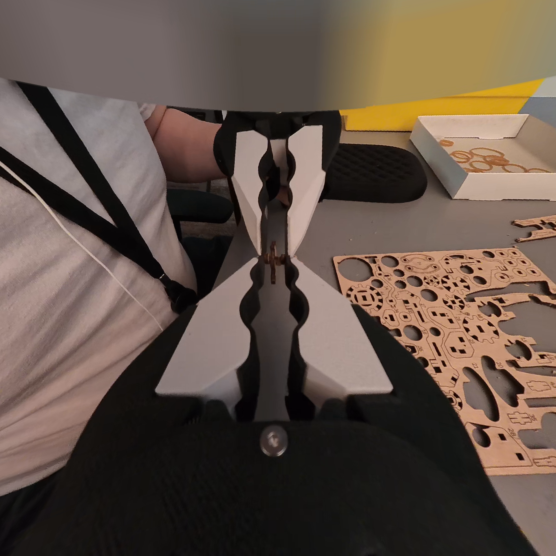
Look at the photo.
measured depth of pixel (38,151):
14 cm.
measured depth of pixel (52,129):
14 cm.
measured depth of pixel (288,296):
20 cm.
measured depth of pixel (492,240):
24 cm.
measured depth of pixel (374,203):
29 cm.
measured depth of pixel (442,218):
26 cm.
